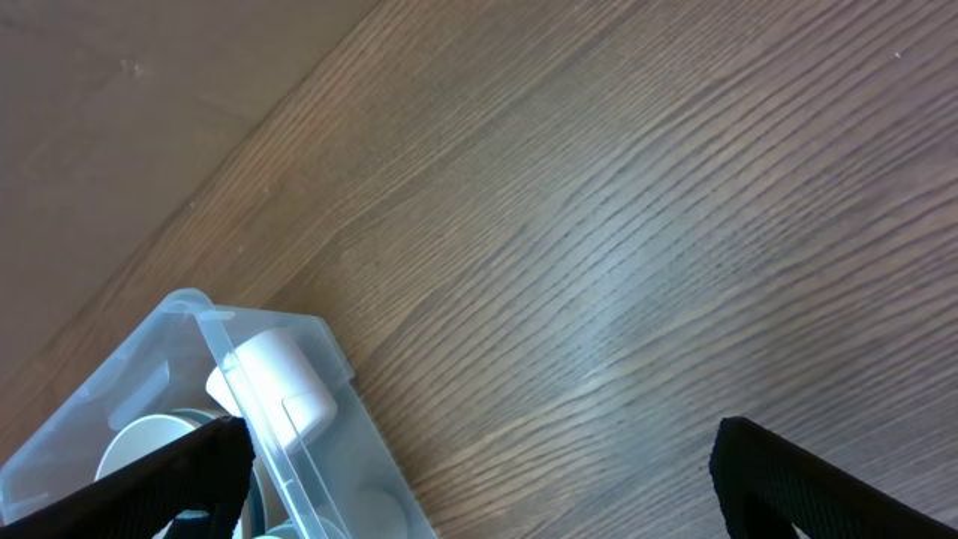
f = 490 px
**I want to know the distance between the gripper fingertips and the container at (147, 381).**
39.7 centimetres

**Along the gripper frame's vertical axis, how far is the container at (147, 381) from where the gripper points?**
down: 17.2 centimetres

